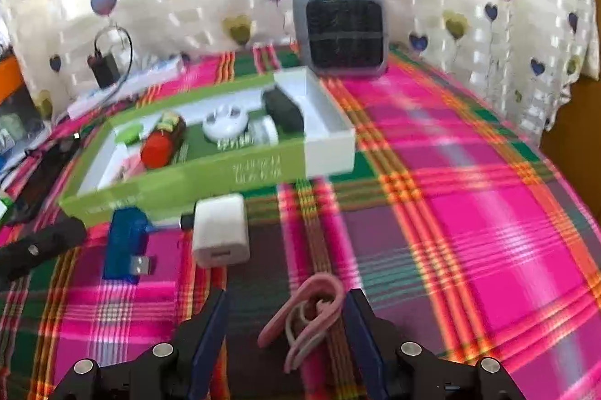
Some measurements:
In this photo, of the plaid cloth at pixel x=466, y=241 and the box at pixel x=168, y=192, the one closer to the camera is the plaid cloth.
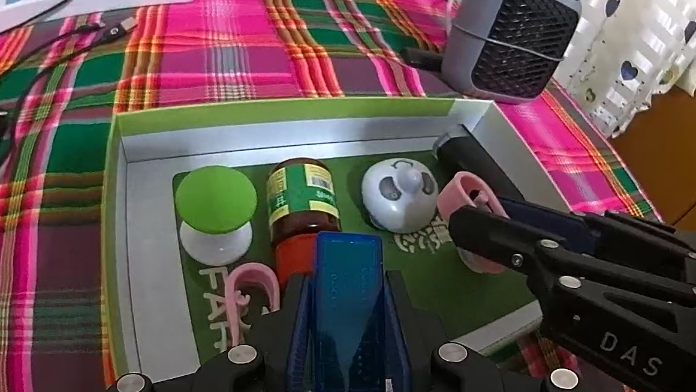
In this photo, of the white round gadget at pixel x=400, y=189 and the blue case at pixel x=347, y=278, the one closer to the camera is the blue case.
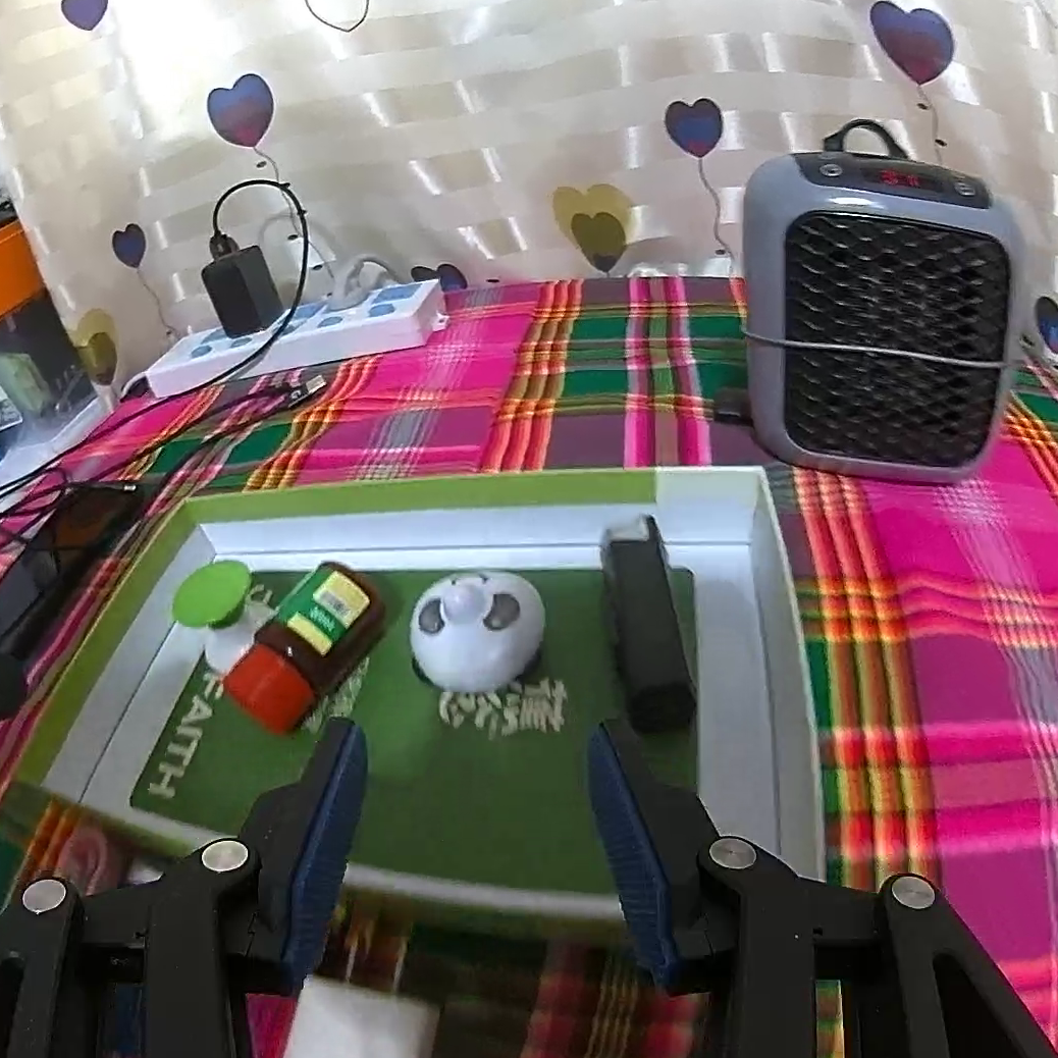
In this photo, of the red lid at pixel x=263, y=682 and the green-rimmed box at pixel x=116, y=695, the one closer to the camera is the red lid.
